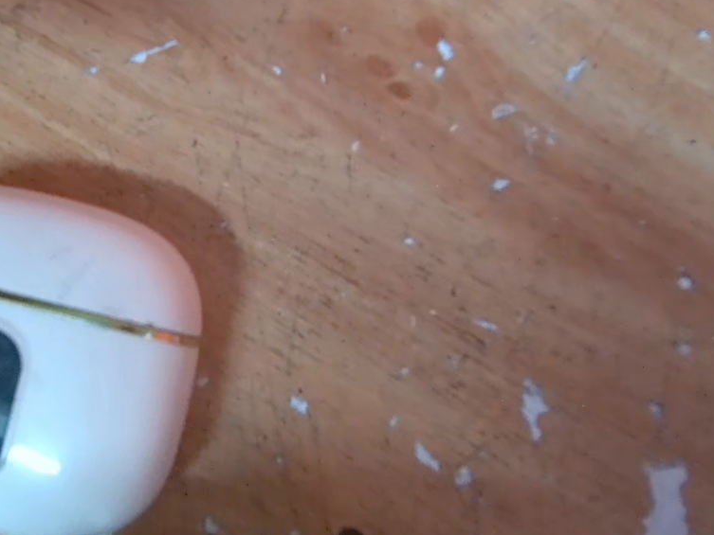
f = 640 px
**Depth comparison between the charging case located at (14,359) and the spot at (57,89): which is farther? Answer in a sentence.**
The spot at (57,89) lies farther out.

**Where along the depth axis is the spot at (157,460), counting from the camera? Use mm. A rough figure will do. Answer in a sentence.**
The depth is 90 mm.

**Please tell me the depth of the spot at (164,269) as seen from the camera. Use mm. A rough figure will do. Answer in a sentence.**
That's 92 mm.

